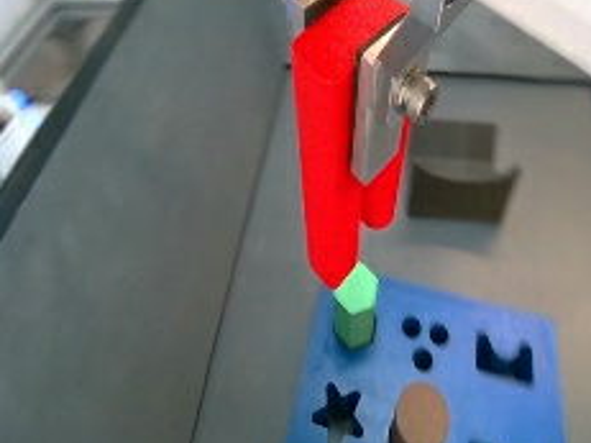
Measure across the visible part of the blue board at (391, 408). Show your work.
Actual size ~ 23.3 cm
Edge pixels: (295, 408), (561, 408)
Size in pixels = 561 - 295 = 266 px
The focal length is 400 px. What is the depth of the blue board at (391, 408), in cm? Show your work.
Depth = focal length * actual size / size in pixels = 400 * 23.3 / 266 = 35.0 cm
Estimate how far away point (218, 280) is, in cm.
46.9
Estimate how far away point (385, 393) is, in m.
0.361
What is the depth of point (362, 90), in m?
0.118
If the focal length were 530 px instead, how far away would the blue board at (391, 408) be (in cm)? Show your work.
Depth = focal length * actual size / size in pixels = 530 * 23.3 / 266 = 46.4 cm
